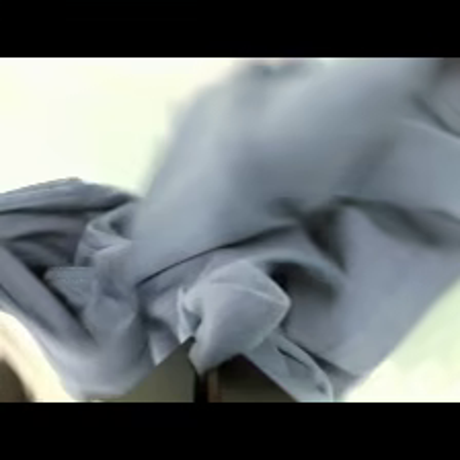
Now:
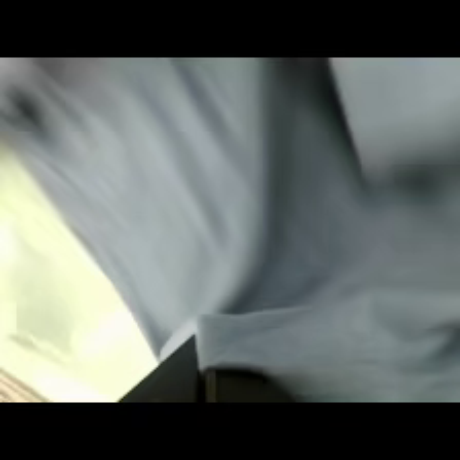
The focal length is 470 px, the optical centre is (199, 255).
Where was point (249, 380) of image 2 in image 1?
on the gripper
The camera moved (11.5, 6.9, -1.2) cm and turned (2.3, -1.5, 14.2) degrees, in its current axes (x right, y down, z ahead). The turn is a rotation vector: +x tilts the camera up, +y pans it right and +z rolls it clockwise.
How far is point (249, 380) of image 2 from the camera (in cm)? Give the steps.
Match in image 1: it moves with the camera, so can't triangulate
Estimated depth ≈ 14.3 cm
